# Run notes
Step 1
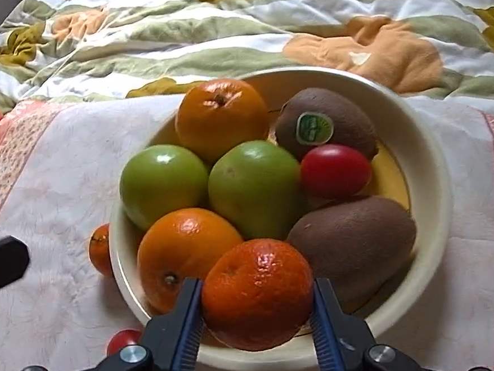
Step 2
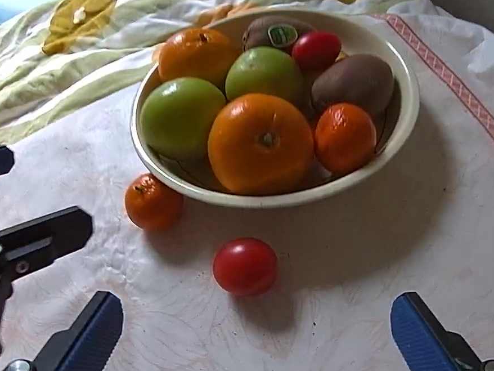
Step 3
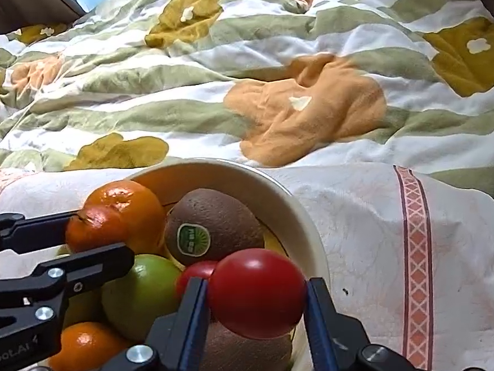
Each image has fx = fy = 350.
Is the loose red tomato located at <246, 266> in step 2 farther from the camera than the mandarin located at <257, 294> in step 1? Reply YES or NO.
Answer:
YES
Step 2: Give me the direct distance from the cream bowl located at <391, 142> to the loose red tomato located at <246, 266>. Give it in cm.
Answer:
10.4
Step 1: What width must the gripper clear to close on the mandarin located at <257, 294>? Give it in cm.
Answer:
3.5
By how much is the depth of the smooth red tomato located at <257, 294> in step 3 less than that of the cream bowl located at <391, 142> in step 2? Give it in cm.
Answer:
7.8
